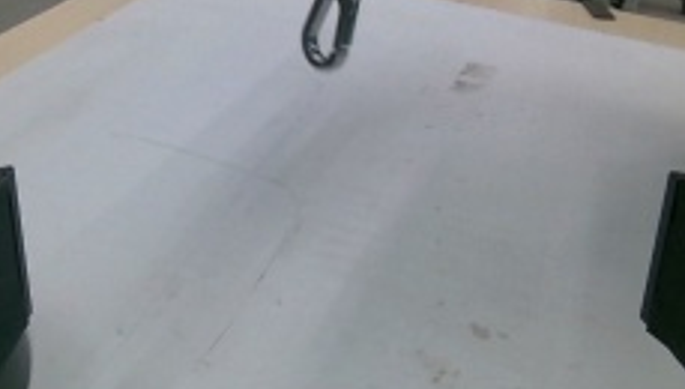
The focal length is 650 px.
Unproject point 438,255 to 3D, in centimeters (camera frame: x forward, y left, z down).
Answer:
(33.4, -4.7, 3.0)

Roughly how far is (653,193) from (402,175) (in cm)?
14.7

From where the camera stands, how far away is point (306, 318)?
0.951ft

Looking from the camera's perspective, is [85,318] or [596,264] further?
[596,264]

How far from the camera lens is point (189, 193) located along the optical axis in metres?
0.348

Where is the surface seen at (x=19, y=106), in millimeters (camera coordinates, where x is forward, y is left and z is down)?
(395, 209, -57)

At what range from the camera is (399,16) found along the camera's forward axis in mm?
572

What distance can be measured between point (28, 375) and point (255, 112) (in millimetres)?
227

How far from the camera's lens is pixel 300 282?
1.006ft

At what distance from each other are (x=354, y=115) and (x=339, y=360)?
0.199m

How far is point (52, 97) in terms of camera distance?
408 mm

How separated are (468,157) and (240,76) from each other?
168 mm

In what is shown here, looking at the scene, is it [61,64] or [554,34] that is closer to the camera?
[61,64]

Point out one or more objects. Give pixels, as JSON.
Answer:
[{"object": "small silver carabiner", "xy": [330, 10]}]

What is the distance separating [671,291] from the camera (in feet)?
0.308

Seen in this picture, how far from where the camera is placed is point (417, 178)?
0.385 m

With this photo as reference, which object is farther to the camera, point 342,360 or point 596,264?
point 596,264

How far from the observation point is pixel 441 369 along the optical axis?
279 millimetres
